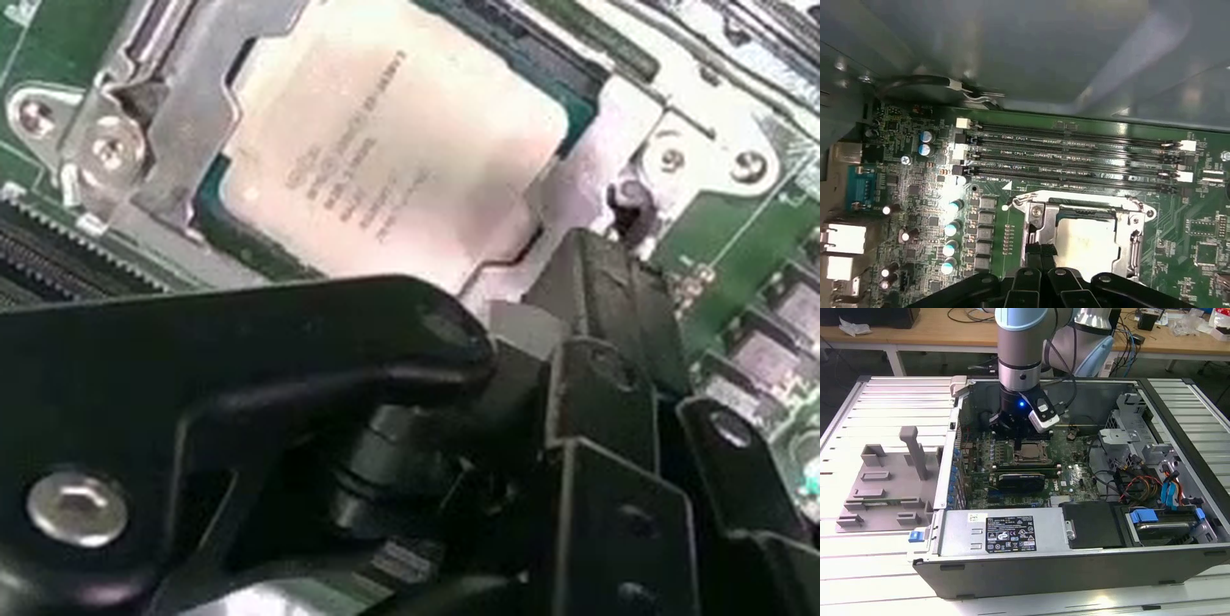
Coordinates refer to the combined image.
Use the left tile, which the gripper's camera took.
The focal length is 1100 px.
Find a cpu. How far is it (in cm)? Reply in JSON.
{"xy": [391, 139], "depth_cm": 16.2}
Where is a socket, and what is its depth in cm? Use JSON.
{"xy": [201, 1], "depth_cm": 15.4}
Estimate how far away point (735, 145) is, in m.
0.17
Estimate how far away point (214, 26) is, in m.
0.15
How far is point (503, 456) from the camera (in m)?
0.11
